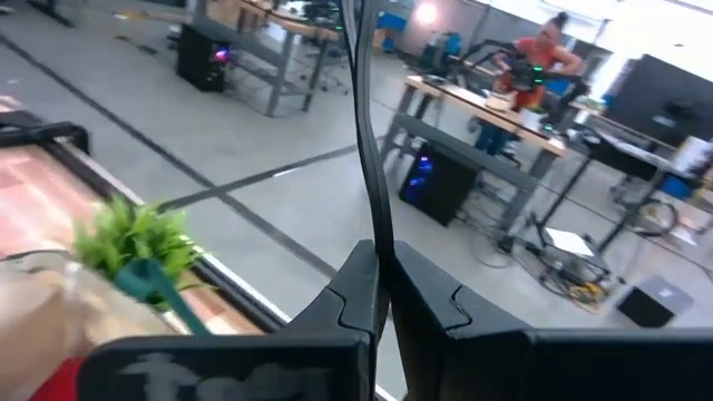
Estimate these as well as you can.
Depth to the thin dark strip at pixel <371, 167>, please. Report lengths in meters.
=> 0.10 m.
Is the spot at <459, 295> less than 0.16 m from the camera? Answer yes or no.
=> Yes.
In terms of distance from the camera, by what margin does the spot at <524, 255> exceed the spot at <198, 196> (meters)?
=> 0.70 m.
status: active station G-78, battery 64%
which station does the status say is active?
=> station G-78
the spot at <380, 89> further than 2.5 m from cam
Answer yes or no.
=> Yes.
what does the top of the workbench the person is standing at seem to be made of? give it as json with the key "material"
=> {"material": "wood"}
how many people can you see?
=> just one
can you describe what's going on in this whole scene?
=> it's a bright indoor workshop or lab with a grey floor, seen past a dark gripper at the bottom of the view. someone in a reddish top is standing at a workbench with some dark equipment, and there are black computer cases with glowing lights under the benches. on the left there's a bit of a tabletop with a leafy green plant on it.
